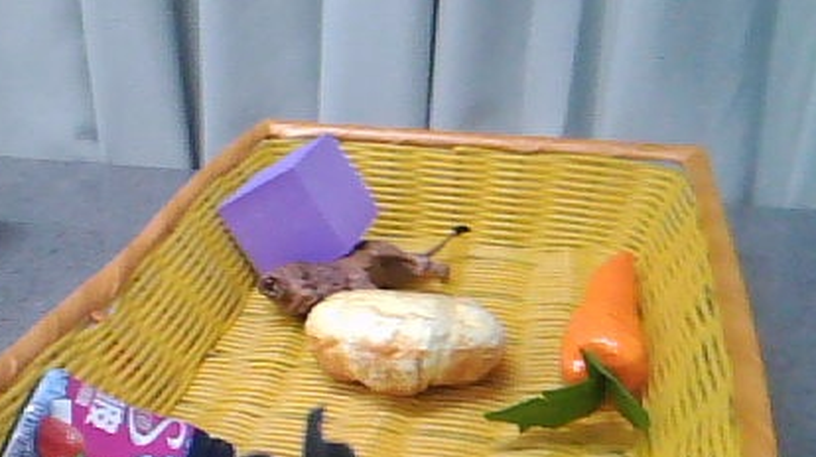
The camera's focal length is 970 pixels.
The bread roll @ (407, 339) is approximately 0.050 meters in width.
The brown scrap @ (345, 274) has a depth from the camera of 0.529 meters.
At its longest, the bread roll @ (407, 339) measures roughly 0.095 meters.
Weighing the carrot @ (604, 320) against the pink-labelled bottle @ (111, 446) for camera distance, the nearer is the pink-labelled bottle.
The depth of the bread roll @ (407, 339) is 0.446 meters.
